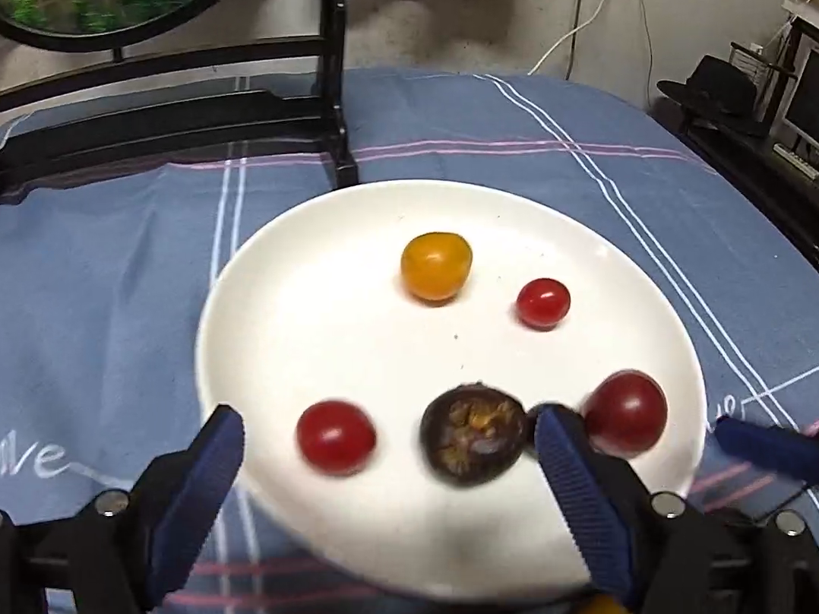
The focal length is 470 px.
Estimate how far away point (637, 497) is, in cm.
7.4
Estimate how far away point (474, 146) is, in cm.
39.8
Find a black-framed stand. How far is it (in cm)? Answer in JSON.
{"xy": [255, 110], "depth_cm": 34.9}
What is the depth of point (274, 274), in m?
0.249
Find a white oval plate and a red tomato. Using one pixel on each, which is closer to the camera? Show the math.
White oval plate: pixel (310, 316), depth ≈ 24.6 cm
Red tomato: pixel (335, 436), depth ≈ 16.9 cm
Comparison: 16.9 < 24.6
Answer: red tomato
